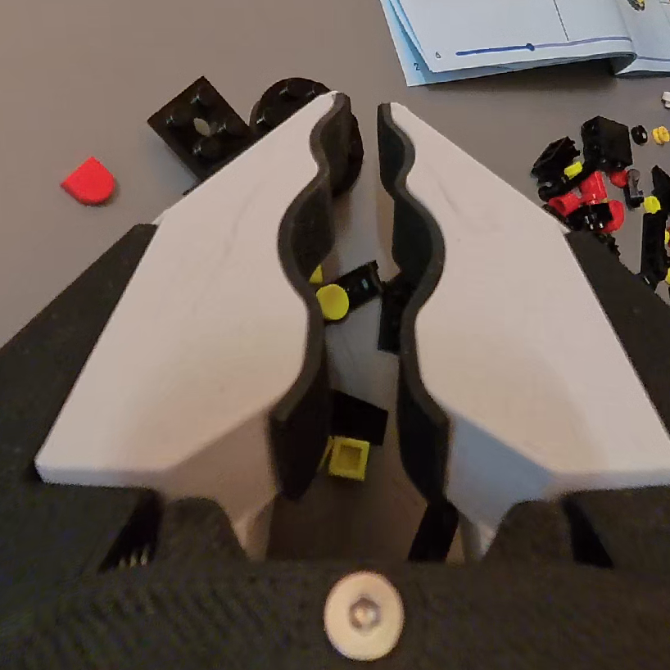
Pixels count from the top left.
The distance from the camera to point x=49, y=395 is 7.7 centimeters.
Of the two, point x=382, y=429 and point x=96, y=65, the farther is point x=382, y=429.
The estimated depth of point x=668, y=467 from the camera is 6.8 centimeters.
In terms of distance to the camera, between point x=439, y=205 and point x=22, y=282 the larger belongs to point x=22, y=282.
Looking through the camera, point x=668, y=154 is about 27.4 centimeters away.
